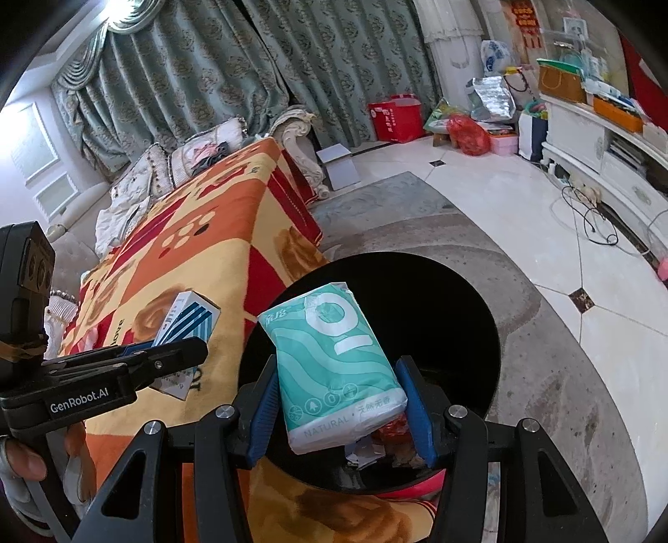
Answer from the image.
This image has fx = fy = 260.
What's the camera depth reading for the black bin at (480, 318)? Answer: roughly 170 mm
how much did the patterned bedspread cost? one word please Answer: unknown
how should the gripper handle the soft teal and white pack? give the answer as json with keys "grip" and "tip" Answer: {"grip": "gentle, from both sides", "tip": "don't squeeze hard, the plastic wrapping could tear"}
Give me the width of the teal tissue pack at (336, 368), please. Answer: roughly 48 mm
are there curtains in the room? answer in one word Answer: yes
